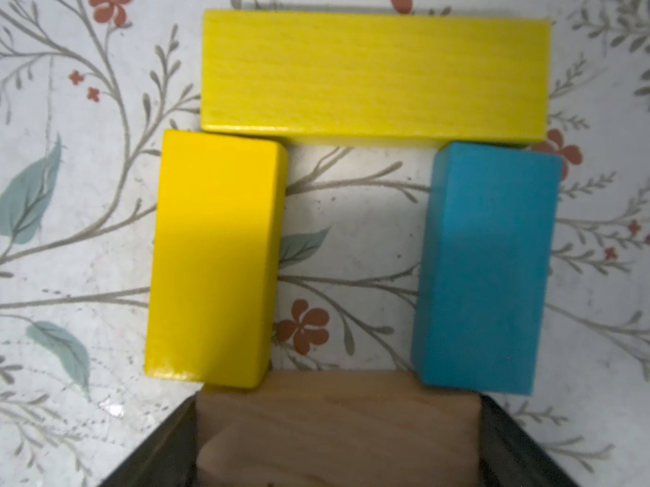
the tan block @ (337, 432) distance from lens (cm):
8.4
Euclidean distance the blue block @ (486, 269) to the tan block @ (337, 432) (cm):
5.5
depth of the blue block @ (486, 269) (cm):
8.1
